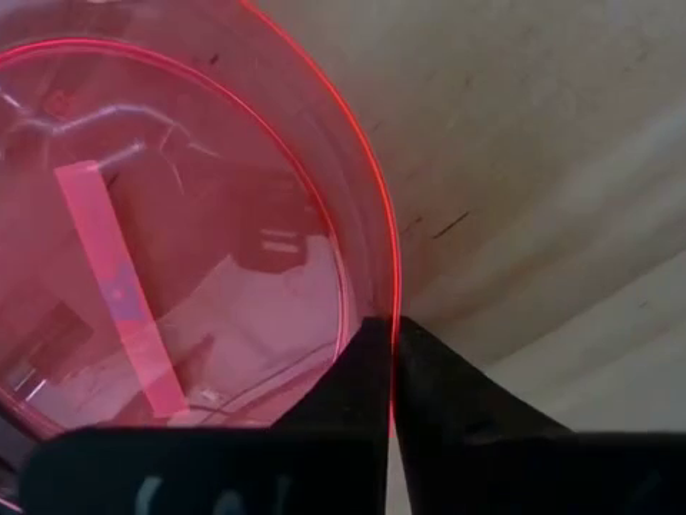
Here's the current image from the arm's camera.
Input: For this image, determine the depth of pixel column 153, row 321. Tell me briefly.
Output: Pixel column 153, row 321 sits about 129 mm away.
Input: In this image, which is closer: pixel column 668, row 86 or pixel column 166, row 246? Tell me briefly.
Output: Should be pixel column 668, row 86.
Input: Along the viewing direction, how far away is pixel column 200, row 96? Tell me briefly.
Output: About 103 mm.
